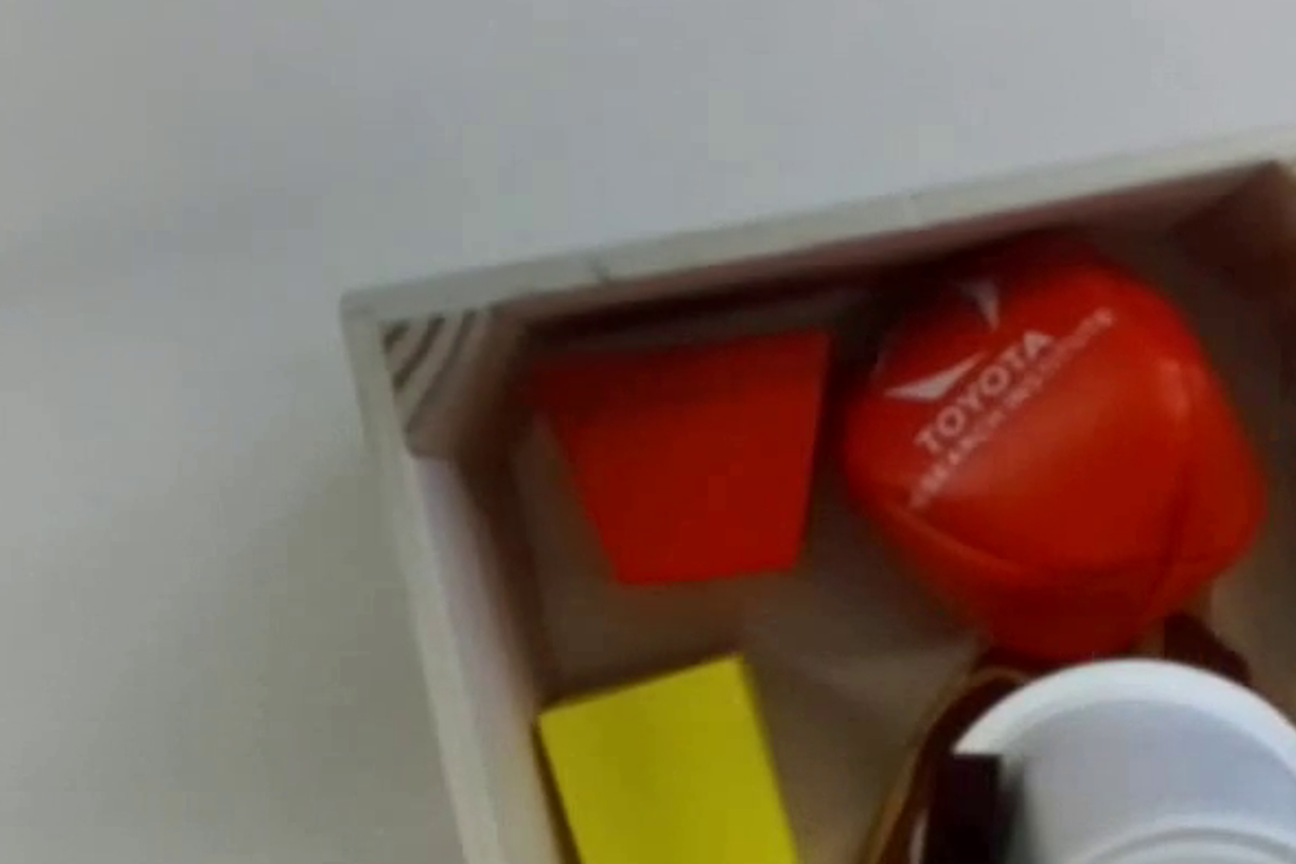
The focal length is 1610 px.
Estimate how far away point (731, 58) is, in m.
0.25
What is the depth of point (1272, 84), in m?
0.25
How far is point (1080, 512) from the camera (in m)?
0.20
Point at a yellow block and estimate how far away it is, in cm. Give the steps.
Location: (658, 748)
Edges: (580, 856), (779, 799)
Span in pixels = √((779 - 580)² + (856 - 799)²) = 207 px
True span ≈ 2.9 cm
Depth = focal length × true span / span in pixels = 1610 × 2.9 / 207 = 22.6 cm
